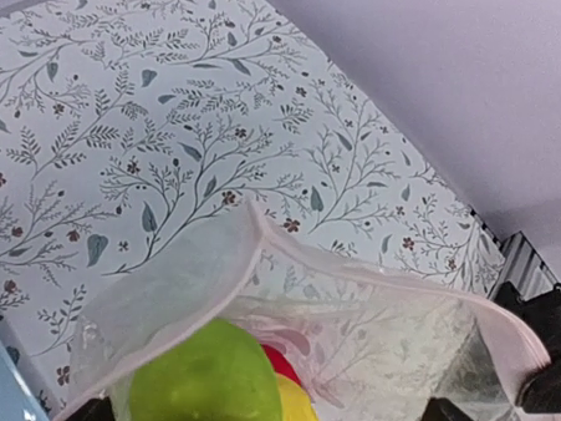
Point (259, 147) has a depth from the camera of 49.7 cm.
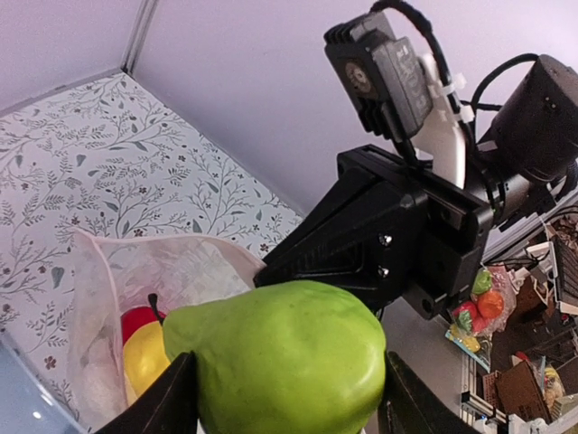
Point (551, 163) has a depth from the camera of 12.7 cm.
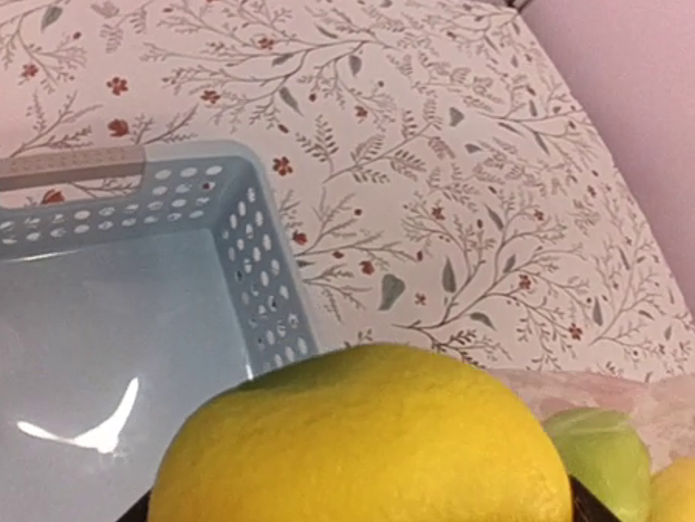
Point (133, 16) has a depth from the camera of 38.9 cm.
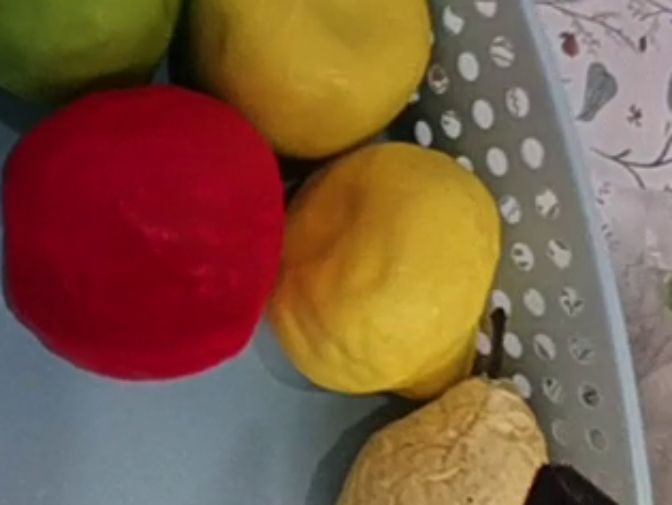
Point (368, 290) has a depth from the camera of 18.7 cm.
